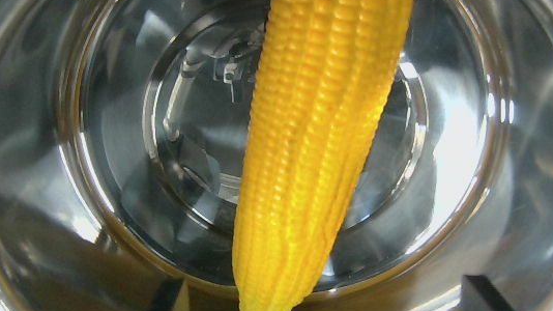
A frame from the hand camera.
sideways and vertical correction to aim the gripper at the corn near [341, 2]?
6 mm right and 95 mm up should do it.
